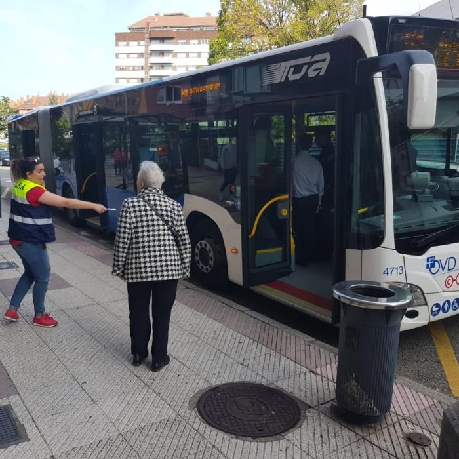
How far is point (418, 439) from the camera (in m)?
3.355
